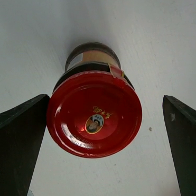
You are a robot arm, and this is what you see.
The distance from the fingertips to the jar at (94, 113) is 15 millimetres.
